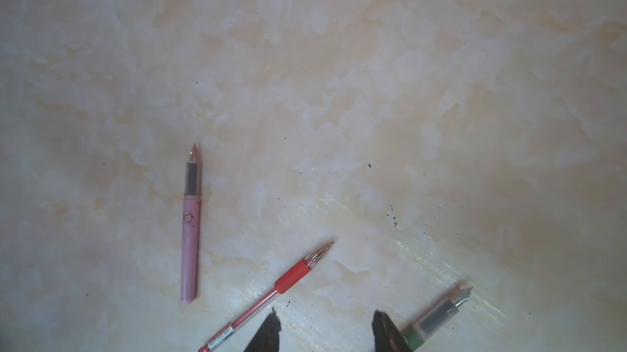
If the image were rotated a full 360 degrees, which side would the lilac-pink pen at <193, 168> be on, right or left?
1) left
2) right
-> 1
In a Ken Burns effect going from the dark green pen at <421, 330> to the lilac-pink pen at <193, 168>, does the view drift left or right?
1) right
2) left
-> 2
